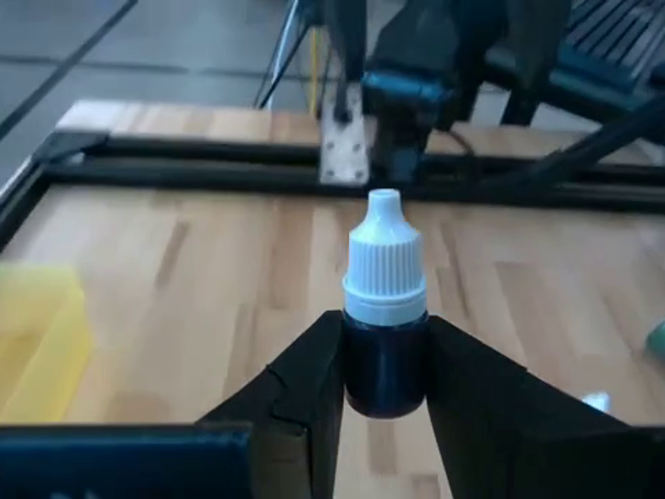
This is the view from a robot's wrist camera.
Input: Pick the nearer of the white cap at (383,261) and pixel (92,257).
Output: the white cap at (383,261)
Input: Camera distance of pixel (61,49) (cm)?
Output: 267.9 cm
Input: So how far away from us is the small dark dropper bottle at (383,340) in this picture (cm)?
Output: 8.7 cm
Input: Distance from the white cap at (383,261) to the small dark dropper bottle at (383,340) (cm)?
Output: 1.6 cm
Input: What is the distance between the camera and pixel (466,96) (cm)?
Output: 72.4 cm
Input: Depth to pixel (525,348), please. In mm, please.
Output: 356 mm
